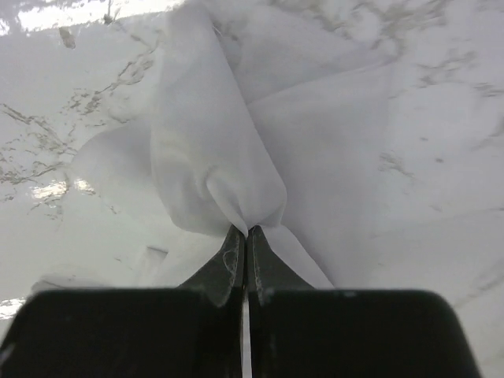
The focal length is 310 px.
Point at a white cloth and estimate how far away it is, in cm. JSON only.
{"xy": [207, 161], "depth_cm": 14.1}
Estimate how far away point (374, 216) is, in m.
0.23
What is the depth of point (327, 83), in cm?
19.7
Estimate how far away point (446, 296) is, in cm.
27.5
